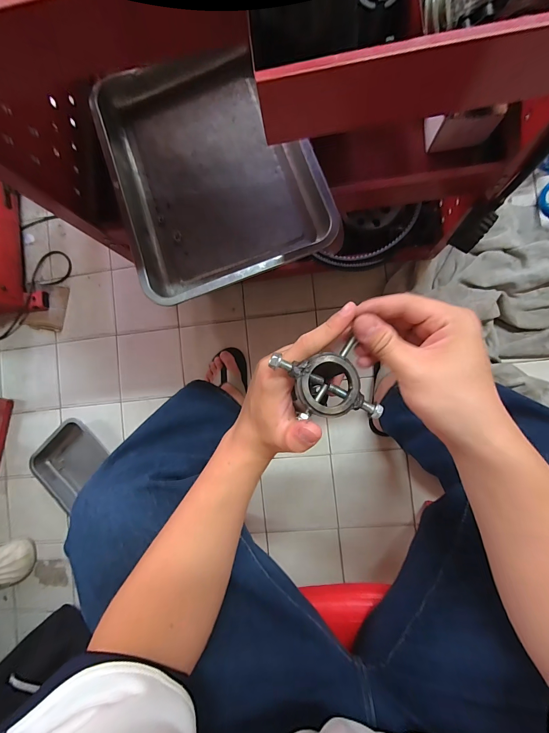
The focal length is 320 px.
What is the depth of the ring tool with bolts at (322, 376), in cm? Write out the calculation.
Endpoints: (268, 361), (382, 414)
Real span: about 9.8 cm
Span in the image = sqrt((382 - 268)^2 + (414 - 361)^2) = 126 px
Distance from the camera = focal length * real span / span in the image = 320 * 9.8 / 126 = 24.9 cm
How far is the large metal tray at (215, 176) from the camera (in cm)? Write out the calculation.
Endpoints: (164, 63), (241, 281)
Real span: about 35.1 cm
Span in the image = sqrt((241 - 164)^2 + (281 - 63)^2) = 231 px
Distance from the camera = focal length * real span / span in the image = 320 * 35.1 / 231 = 48.6 cm
